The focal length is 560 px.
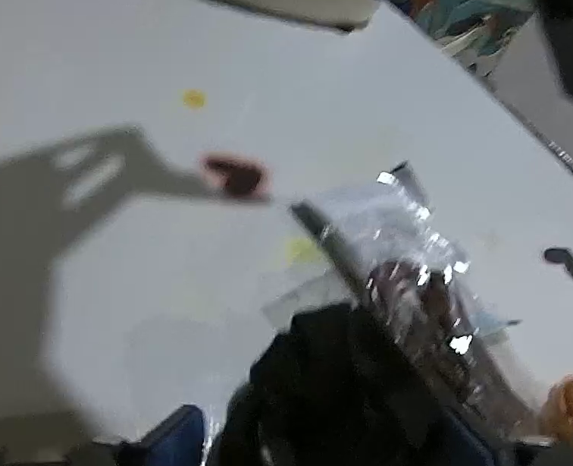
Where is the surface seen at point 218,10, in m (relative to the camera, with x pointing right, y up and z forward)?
(-0.052, 0.166, 0.396)

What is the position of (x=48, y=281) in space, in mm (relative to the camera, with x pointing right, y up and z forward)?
(-90, -17, 200)

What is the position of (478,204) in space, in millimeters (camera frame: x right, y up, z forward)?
(116, 18, 328)

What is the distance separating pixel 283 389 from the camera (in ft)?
0.56

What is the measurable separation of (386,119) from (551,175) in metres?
0.14

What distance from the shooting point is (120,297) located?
0.674ft

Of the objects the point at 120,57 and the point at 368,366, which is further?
the point at 120,57

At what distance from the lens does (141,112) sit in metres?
0.29

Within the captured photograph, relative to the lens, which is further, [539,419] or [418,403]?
[539,419]

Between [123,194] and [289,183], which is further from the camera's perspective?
[289,183]

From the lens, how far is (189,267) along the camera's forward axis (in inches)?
8.87

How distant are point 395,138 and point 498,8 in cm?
72.7

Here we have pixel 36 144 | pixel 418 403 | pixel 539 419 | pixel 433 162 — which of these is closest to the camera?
pixel 418 403

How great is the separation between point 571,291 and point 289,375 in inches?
8.35

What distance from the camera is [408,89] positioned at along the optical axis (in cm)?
40.4

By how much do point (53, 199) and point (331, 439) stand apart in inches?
6.00

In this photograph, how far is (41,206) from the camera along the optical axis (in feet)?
0.73

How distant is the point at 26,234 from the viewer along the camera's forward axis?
210 millimetres

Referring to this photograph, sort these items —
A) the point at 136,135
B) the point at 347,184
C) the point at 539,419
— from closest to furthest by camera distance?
the point at 539,419 < the point at 136,135 < the point at 347,184

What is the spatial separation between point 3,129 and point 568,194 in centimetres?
37.1

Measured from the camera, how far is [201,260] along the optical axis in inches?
9.05

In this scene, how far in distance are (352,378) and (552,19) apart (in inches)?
4.50

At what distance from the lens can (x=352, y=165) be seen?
1.020 feet
